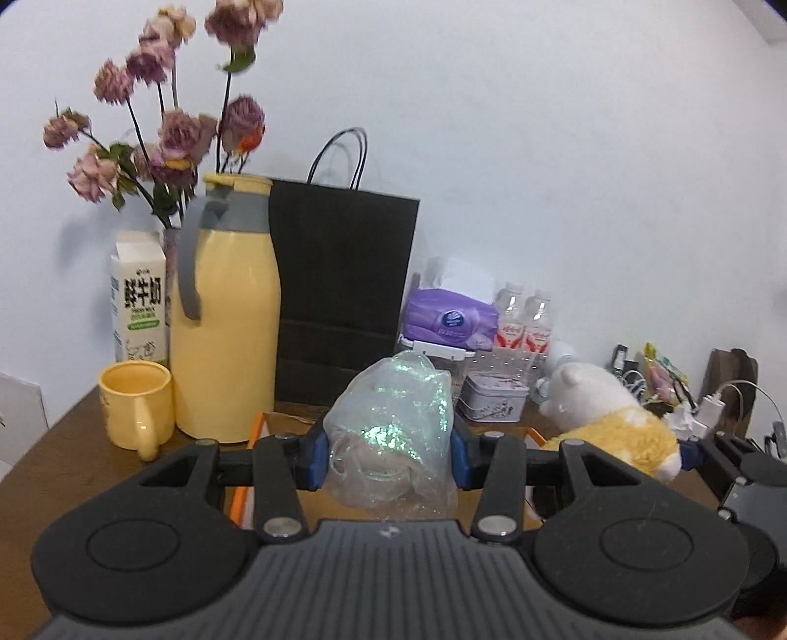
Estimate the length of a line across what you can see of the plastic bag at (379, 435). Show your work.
True size ≈ 4.2 cm
Opposite edges: (329, 437), (450, 433)
Size in the image = sqrt((450 - 329)^2 + (437 - 433)^2) = 121 px
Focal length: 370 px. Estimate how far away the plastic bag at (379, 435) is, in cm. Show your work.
Depth = focal length * true size / size in the image = 370 * 4.2 / 121 = 12.8 cm
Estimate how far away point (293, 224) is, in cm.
49.7
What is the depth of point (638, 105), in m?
0.61
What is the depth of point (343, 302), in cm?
52.8
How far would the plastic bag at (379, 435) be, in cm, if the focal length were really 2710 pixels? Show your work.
Depth = focal length * true size / size in the image = 2710 * 4.2 / 121 = 94.1 cm
